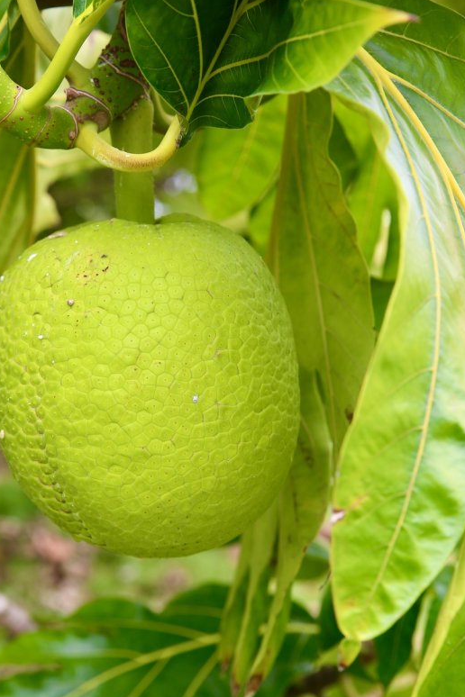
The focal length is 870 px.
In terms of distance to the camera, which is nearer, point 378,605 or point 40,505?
point 378,605

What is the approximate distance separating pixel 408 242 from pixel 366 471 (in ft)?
0.39

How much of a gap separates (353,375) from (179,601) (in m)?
0.52

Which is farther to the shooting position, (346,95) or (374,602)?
(346,95)

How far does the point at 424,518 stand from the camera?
412mm

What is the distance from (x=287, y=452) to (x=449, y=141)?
0.22m

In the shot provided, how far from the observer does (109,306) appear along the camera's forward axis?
1.63 feet

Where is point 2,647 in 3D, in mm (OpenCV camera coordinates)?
(-254, 330, 943)

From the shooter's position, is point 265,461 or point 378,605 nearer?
point 378,605

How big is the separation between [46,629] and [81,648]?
5 centimetres

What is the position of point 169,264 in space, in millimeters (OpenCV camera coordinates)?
(-37, -50, 514)

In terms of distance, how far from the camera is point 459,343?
45 centimetres

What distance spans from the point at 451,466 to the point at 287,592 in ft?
0.93

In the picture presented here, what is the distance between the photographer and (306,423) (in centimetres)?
70

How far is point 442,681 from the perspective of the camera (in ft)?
1.55

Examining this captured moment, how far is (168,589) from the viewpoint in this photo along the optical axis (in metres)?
2.72

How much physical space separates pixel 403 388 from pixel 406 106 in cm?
21

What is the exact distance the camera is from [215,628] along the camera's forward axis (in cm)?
102

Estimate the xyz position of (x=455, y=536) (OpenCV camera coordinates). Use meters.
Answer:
(0.10, 0.09, 0.41)

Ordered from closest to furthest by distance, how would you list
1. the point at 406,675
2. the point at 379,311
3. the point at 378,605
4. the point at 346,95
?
the point at 378,605 < the point at 346,95 < the point at 379,311 < the point at 406,675

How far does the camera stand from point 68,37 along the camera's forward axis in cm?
48

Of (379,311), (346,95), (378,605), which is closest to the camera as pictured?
(378,605)

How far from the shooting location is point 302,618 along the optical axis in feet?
3.36
